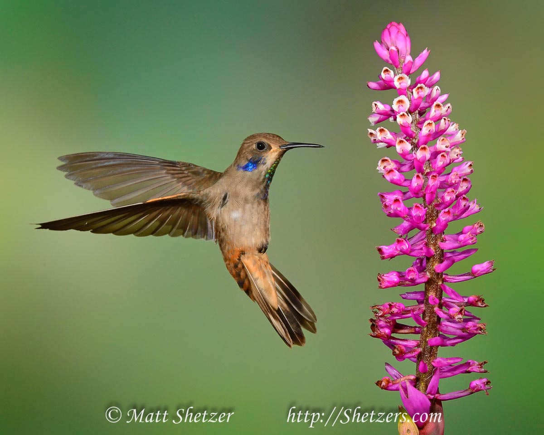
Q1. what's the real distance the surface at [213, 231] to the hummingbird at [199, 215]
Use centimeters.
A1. 0.8 cm.

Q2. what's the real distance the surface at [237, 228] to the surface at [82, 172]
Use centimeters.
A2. 6.3 cm.

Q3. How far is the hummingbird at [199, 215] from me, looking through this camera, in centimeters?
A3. 33.8 cm.

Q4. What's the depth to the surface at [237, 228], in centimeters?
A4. 33.0 cm.

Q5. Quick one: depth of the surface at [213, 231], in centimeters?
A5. 34.0 cm.

